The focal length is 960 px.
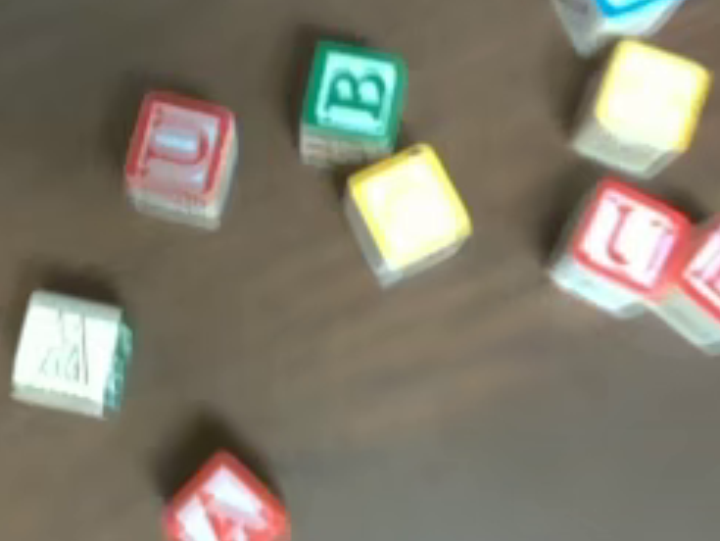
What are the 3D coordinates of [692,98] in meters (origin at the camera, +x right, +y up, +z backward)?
(0.107, 0.055, -0.328)

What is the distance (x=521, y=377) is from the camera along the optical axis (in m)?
0.34

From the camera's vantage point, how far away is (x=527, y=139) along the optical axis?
0.35 metres

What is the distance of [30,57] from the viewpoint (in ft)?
1.13

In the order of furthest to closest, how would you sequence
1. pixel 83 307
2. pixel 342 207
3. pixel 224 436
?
1. pixel 342 207
2. pixel 224 436
3. pixel 83 307

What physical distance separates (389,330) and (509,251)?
0.05 m

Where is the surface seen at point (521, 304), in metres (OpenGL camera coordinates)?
(0.056, -0.013, -0.341)

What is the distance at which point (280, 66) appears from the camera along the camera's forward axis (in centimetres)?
35.2

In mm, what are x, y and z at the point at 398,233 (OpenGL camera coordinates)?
(11, 11, -311)

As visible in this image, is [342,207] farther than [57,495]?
Yes

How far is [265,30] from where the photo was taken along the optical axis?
1.163 feet

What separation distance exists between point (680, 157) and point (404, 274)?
110 mm

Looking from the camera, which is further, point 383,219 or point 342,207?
point 342,207

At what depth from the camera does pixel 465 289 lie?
34.1cm

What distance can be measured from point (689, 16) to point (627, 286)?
0.385 feet

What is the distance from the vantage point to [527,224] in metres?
0.35

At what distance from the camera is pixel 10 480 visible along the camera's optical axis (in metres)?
0.31

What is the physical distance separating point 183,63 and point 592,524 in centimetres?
21.7

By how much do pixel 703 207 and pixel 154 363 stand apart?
0.20 metres

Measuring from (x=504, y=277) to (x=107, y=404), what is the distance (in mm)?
144

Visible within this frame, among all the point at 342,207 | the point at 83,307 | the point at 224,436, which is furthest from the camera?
the point at 342,207

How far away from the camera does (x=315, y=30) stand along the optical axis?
0.36 metres
